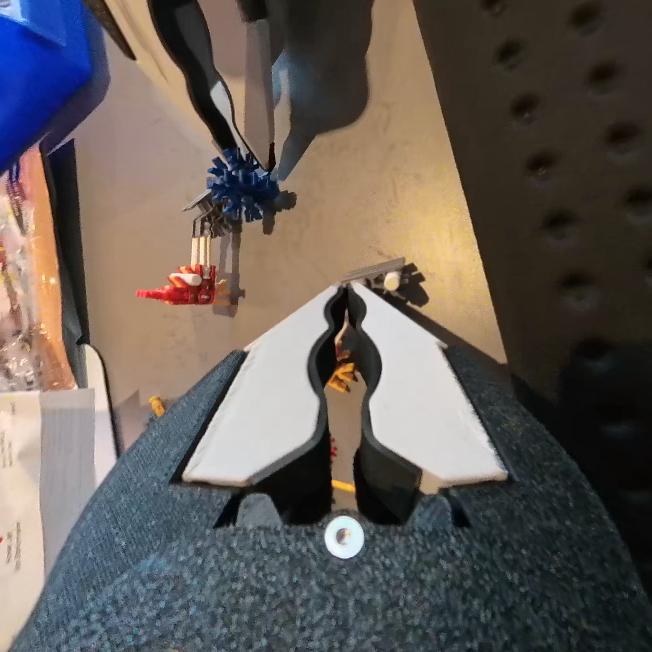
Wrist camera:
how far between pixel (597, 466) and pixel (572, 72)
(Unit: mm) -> 133 mm
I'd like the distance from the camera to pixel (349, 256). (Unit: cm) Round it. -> 18 cm
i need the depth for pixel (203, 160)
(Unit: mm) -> 233 mm
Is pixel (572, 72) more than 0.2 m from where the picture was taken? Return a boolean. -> false
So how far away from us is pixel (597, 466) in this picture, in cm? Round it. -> 11 cm
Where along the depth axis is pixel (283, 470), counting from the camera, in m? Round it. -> 0.07 m
